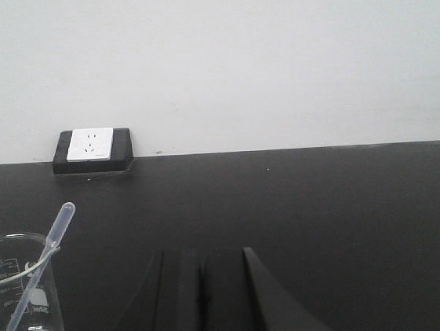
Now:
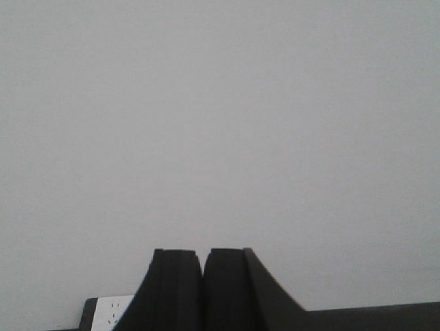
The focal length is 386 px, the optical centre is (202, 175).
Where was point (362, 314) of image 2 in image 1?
[344, 150]
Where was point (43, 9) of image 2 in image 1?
out of view
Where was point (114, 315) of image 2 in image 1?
[90, 145]
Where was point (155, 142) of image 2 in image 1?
out of view
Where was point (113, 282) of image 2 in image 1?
[89, 115]
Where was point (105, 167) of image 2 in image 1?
out of view
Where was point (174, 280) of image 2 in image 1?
on the gripper
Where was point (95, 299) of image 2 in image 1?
[70, 131]
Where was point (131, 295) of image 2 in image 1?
[108, 128]
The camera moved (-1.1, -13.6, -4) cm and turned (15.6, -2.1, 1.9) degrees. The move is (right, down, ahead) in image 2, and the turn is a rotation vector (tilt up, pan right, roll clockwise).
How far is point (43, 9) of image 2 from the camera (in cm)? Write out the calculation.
Match in image 1: out of view, so can't triangulate
Estimated depth ~ 78.2 cm
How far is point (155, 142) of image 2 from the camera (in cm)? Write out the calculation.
Match in image 1: out of view, so can't triangulate
Estimated depth ~ 86.8 cm
